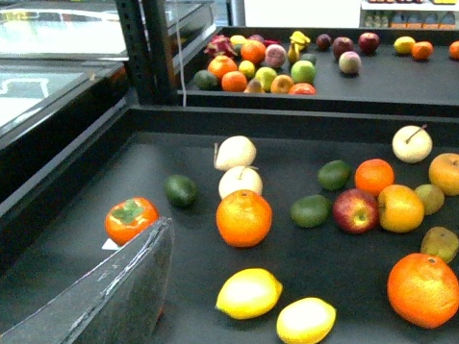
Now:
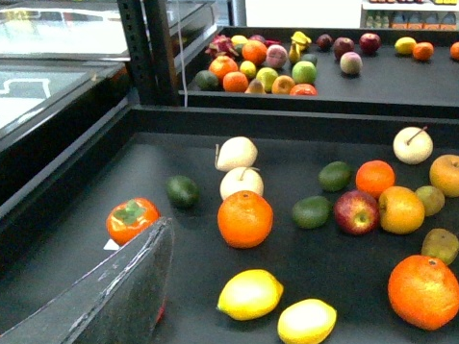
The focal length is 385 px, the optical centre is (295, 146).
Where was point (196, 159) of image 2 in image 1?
[195, 159]
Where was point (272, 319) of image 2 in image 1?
[272, 318]
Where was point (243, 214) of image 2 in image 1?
[242, 213]
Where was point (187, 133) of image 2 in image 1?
[186, 132]
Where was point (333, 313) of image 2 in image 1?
[332, 312]
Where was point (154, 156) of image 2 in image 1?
[152, 155]
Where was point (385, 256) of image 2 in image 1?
[384, 254]
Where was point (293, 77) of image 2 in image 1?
[292, 76]
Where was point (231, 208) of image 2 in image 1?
[230, 207]
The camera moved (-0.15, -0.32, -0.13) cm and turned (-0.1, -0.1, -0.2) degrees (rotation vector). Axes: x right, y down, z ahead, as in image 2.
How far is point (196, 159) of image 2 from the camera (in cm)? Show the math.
Same point in image 1: (195, 159)
Lens distortion: small
Without the rotation = (195, 159) rotated by (0.1, 0.1, 0.2) degrees = (196, 158)
Disparity in y = 158 − 159 = -1 px, too small to triangulate
Estimated depth ≈ 92.6 cm
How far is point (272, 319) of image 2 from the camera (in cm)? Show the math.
Same point in image 1: (272, 318)
Lens distortion: small
Without the rotation = (272, 318) rotated by (0.1, 0.1, 0.2) degrees = (272, 317)
Disparity in y = 317 − 319 = -2 px, too small to triangulate
Estimated depth ≈ 55.4 cm
